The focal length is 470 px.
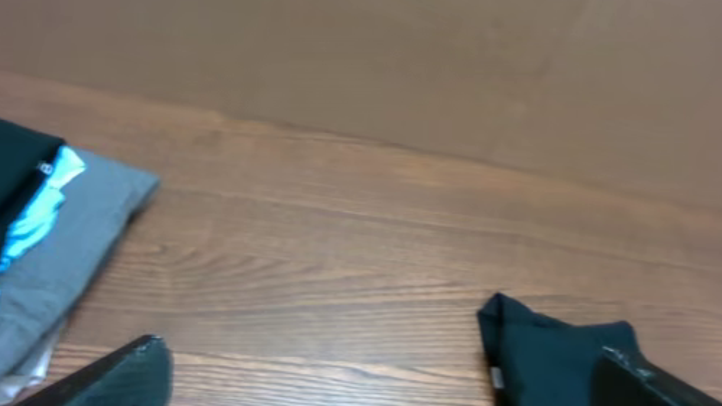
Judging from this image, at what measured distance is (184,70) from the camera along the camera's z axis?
25.67 inches

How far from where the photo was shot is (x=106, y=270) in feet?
1.65

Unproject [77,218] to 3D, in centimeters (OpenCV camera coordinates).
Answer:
(-27.2, 1.5, 46.2)

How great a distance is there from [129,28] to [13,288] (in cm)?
35.1

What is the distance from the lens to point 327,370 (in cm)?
49.6

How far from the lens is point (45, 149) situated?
456 mm

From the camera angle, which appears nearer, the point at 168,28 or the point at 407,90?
the point at 168,28

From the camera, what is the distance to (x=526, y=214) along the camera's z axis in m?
0.75

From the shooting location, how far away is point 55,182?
0.47m

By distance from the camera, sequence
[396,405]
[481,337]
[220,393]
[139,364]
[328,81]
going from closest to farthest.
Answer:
[139,364], [220,393], [396,405], [481,337], [328,81]

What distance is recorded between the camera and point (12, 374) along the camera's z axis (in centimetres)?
38.6

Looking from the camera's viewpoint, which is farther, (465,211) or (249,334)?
(465,211)

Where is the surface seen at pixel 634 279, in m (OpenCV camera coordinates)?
(0.432, 0.121, 0.716)

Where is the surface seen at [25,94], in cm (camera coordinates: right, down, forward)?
(-44.1, -14.3, 63.3)

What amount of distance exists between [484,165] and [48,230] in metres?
0.62

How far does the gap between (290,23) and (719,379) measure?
75.8 centimetres

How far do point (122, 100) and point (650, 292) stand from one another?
837 mm

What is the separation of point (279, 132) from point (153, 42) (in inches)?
8.02

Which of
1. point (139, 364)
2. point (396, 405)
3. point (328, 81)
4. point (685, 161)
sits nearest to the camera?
point (139, 364)

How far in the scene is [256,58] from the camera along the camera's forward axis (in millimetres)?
639

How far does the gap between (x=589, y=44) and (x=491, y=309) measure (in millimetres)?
388

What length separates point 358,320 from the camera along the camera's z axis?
0.54 m

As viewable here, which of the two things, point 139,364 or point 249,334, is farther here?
point 249,334
